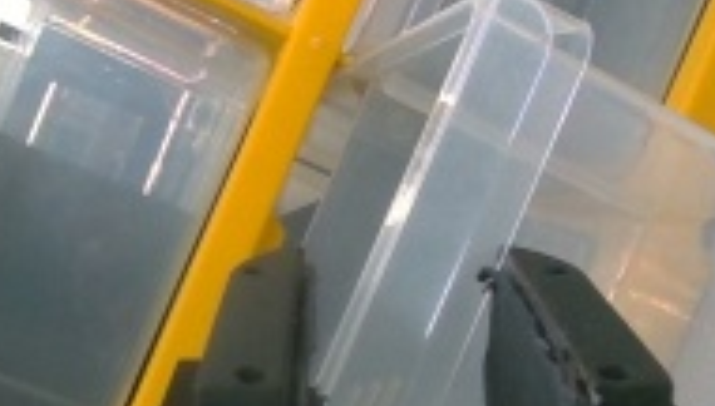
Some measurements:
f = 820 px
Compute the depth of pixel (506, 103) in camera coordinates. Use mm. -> 96 mm.
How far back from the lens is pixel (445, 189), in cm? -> 9.4 cm.
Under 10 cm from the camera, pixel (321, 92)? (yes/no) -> No.
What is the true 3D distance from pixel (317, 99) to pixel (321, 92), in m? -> 0.002 m.
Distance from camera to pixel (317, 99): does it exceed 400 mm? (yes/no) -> No.
